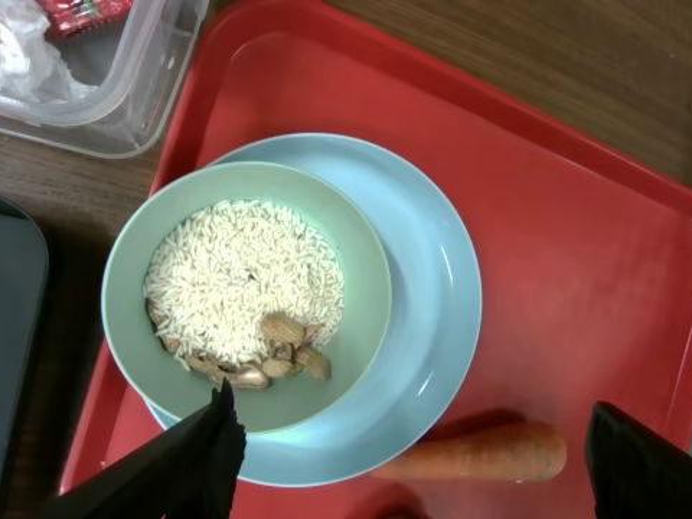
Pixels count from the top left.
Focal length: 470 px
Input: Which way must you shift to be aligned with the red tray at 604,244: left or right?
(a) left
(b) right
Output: b
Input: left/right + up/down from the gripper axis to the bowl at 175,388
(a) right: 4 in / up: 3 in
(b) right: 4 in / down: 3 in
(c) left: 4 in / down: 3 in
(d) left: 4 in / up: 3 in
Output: c
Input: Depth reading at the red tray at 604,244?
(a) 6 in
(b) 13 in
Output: b
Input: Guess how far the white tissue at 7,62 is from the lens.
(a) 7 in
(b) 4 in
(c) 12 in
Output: a
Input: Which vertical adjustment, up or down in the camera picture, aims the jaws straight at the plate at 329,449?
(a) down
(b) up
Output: a
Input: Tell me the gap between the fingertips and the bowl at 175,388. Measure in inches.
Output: 6 in
